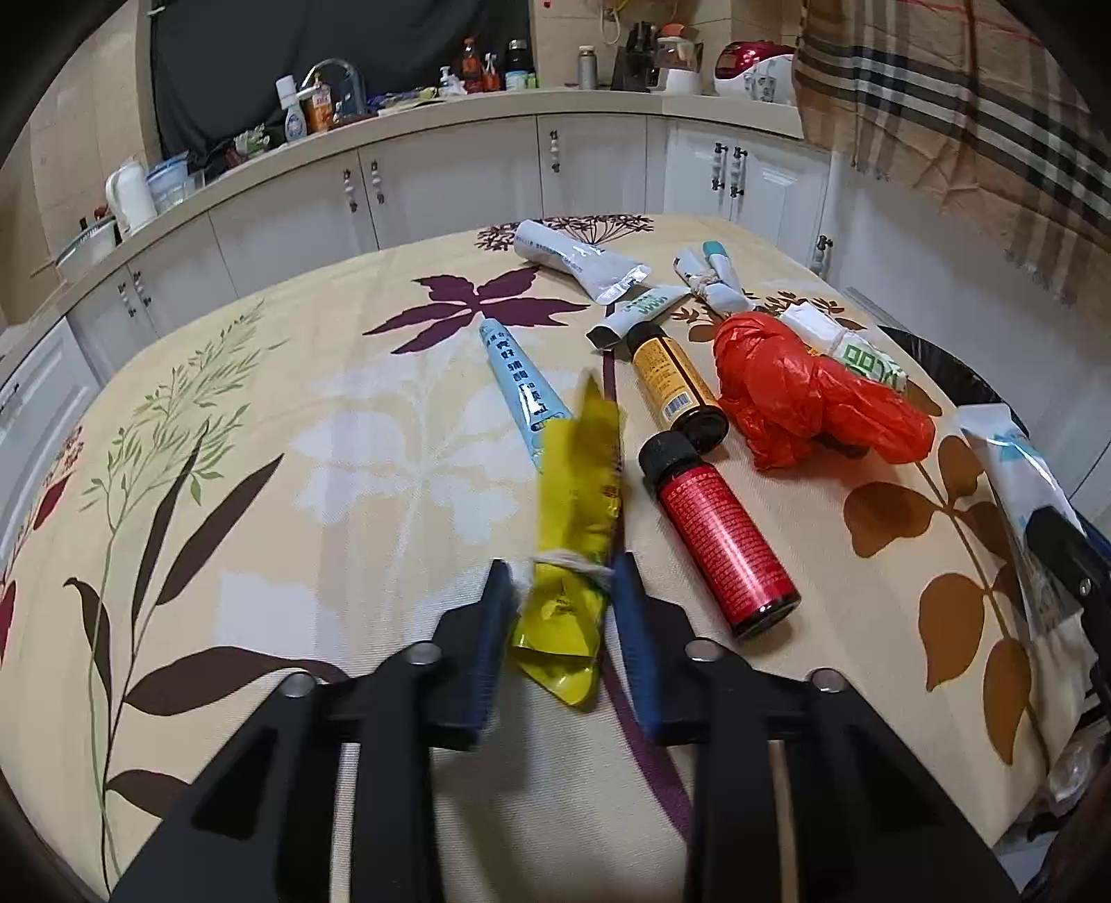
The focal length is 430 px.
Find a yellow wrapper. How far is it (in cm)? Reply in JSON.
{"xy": [557, 635], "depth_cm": 10.1}
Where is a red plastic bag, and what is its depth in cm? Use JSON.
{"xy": [781, 393], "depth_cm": 13.2}
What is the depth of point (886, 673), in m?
0.093
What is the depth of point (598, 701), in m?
0.102
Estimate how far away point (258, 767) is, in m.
0.044
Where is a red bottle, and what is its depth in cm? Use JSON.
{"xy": [754, 590], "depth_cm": 10.1}
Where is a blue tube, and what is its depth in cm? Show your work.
Position in the image: (534, 403)
Edge pixels: (504, 396), (543, 378)
Span in pixels = √((543 - 504)² + (396 - 378)²) = 43 px
Actual span ≈ 1.8 cm
Depth = focal length × actual span / span in pixels = 430 × 1.8 / 43 = 18.0 cm
